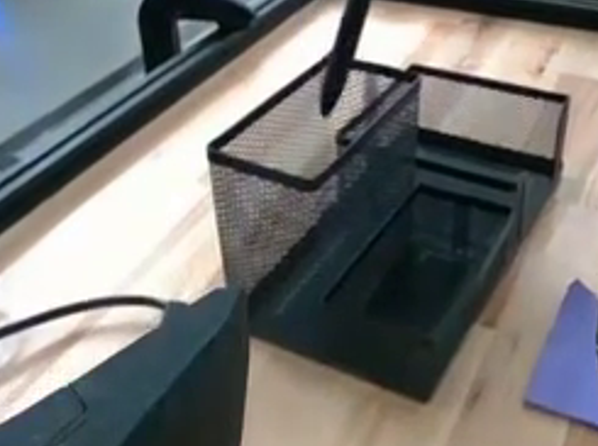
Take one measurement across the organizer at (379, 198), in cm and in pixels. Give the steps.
Real size ~ 15.0 cm
Opposite edges: (308, 354), (421, 66)
Size in pixels = sqrt((421 - 308)**2 + (354 - 66)**2) = 309 px
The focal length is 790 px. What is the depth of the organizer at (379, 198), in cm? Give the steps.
Depth = focal length * real size / size in pixels = 790 * 15.0 / 309 = 38.3 cm
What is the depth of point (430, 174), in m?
0.421
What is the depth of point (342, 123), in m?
0.394
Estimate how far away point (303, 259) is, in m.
0.358
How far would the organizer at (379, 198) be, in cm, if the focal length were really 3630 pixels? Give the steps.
Depth = focal length * real size / size in pixels = 3630 * 15.0 / 309 = 176.2 cm
